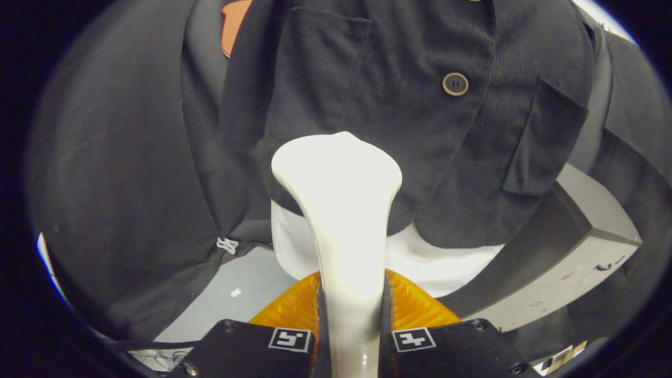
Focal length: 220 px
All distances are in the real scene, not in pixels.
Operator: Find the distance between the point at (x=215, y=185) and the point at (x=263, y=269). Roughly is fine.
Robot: around 61 cm
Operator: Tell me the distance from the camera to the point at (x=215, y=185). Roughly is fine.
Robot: around 94 cm
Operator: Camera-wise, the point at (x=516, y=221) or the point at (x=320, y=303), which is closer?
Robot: the point at (x=320, y=303)
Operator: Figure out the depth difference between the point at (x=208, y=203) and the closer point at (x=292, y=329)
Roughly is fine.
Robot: around 89 cm
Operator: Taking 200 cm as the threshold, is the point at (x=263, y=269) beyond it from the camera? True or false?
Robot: false
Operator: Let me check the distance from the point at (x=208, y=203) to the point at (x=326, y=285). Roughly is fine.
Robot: around 105 cm
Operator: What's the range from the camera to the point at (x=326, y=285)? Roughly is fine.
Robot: around 11 cm
